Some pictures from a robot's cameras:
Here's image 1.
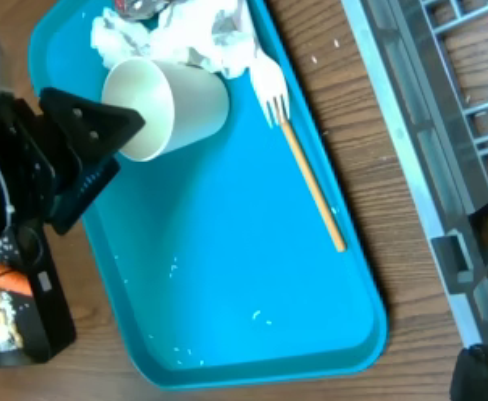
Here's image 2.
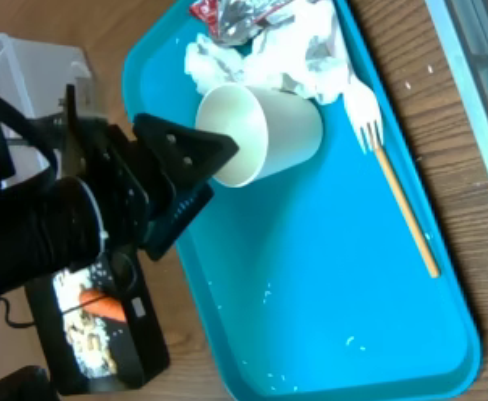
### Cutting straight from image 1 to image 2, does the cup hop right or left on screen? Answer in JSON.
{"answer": "right"}

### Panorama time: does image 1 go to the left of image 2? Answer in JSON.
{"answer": "no"}

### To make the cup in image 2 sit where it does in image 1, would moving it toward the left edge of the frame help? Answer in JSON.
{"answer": "yes"}

